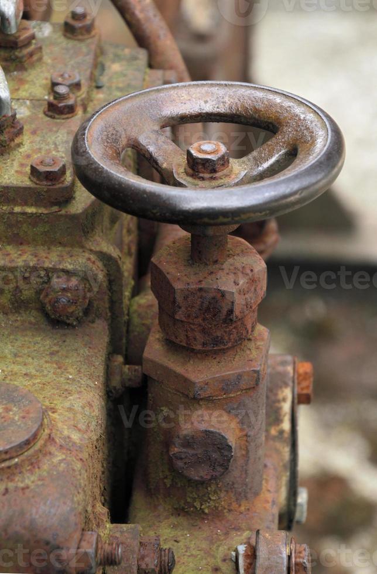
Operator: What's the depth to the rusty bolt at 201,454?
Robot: Roughly 595 mm.
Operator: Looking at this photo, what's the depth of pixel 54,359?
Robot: Roughly 593 mm.
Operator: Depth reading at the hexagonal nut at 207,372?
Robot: Roughly 586 mm.
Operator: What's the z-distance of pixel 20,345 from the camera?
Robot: Roughly 597 mm.
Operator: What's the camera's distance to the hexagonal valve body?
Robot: Roughly 591 mm.
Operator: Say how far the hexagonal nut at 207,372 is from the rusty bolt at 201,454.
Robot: Roughly 38 mm.
